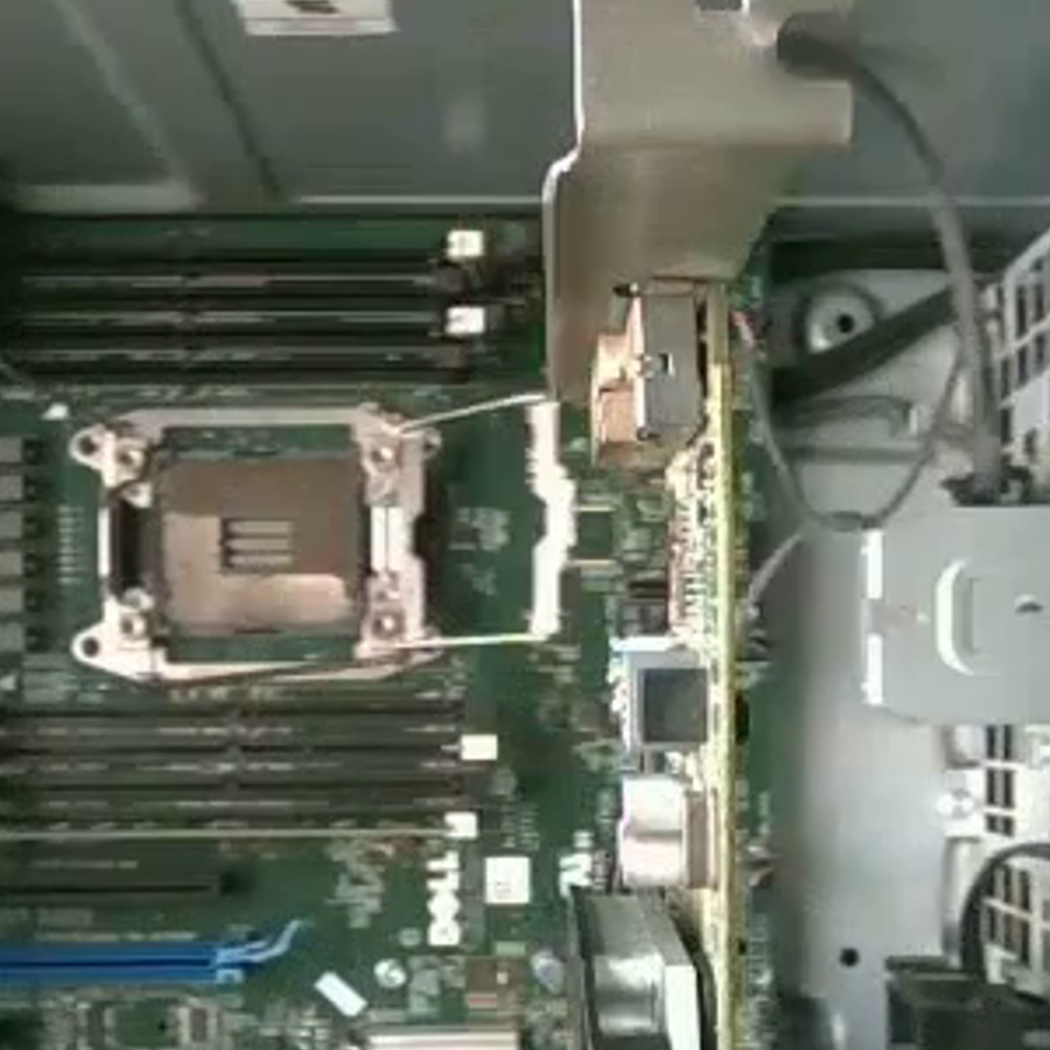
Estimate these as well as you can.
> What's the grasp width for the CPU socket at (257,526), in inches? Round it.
3in.
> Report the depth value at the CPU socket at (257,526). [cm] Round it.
38cm.
